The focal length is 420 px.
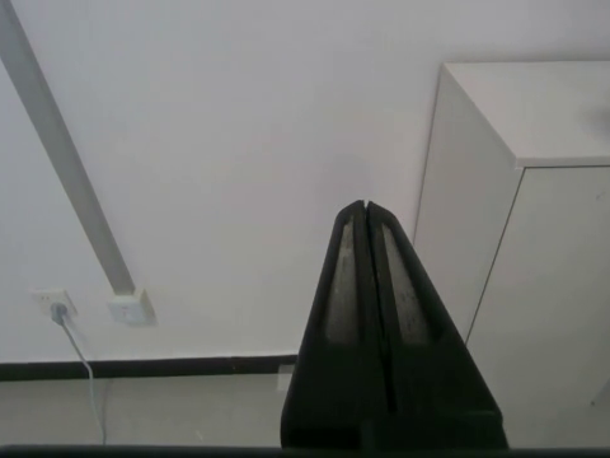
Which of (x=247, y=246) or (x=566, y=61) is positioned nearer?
(x=566, y=61)

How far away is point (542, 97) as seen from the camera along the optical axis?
34.9 cm

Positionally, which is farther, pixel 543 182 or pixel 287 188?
pixel 287 188

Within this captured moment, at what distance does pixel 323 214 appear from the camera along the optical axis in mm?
573

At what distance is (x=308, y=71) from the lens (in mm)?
455

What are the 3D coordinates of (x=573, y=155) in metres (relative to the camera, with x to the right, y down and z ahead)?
(0.179, -0.049, 0.269)

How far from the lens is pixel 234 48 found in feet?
1.45

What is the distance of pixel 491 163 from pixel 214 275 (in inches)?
17.87

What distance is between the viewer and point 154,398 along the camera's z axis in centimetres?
78.5

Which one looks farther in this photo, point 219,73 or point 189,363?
point 189,363

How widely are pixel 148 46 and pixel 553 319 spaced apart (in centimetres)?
48.3

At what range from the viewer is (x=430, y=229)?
0.51m

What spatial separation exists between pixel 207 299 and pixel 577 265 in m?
0.53

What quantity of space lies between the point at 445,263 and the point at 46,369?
0.76 metres

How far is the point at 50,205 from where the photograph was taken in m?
0.57

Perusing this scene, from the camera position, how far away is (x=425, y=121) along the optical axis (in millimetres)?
484

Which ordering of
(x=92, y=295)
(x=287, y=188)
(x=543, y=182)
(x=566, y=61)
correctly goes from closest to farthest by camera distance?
(x=543, y=182) → (x=566, y=61) → (x=287, y=188) → (x=92, y=295)

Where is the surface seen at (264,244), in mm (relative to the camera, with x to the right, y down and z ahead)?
(-57, 23, 609)

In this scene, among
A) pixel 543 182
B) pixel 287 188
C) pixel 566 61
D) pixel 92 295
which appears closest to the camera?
pixel 543 182

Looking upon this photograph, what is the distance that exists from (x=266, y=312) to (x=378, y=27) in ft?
1.53

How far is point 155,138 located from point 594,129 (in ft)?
1.45

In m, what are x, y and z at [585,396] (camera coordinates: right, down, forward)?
(0.348, 0.208, 0.496)

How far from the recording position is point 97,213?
1.873ft
